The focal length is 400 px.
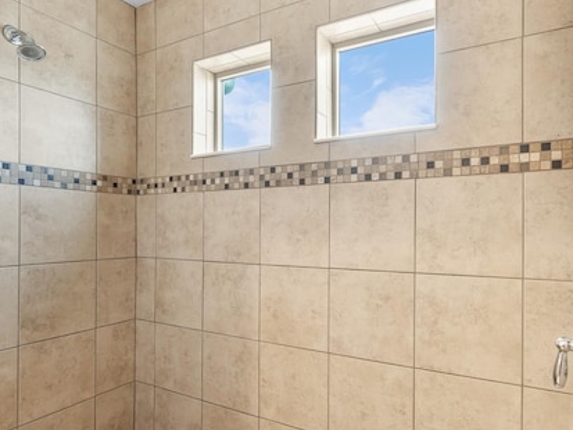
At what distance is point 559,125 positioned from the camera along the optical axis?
118 centimetres

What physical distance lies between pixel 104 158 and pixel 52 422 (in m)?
1.25

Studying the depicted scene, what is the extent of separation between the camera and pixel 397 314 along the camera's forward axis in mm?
1420

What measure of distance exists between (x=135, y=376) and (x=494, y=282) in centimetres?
187

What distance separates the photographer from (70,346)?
1.91 metres

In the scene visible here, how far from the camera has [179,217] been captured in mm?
2037

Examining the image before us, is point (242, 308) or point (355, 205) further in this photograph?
point (242, 308)

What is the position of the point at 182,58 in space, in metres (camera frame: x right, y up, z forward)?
(-0.52, 0.79, 2.07)

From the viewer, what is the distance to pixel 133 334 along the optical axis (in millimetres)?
2173

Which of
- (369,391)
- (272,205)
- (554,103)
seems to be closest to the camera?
(554,103)

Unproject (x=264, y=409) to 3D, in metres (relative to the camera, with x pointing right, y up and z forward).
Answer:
(-0.09, -0.86, 1.72)

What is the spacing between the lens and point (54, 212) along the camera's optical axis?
188cm

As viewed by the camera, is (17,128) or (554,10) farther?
(17,128)

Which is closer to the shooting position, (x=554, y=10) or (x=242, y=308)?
(x=554, y=10)

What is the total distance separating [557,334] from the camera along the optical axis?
3.80ft

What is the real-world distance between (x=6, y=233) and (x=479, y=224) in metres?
1.85

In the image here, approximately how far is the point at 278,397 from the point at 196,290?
2.09 feet

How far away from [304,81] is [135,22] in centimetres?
118

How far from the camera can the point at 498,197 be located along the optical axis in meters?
1.26

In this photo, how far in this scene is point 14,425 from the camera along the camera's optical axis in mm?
1719

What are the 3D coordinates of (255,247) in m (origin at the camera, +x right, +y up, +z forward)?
(-0.13, -0.15, 1.77)

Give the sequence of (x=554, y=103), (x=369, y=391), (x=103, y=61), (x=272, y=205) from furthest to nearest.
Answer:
(x=103, y=61) → (x=272, y=205) → (x=369, y=391) → (x=554, y=103)

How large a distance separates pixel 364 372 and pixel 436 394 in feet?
0.89
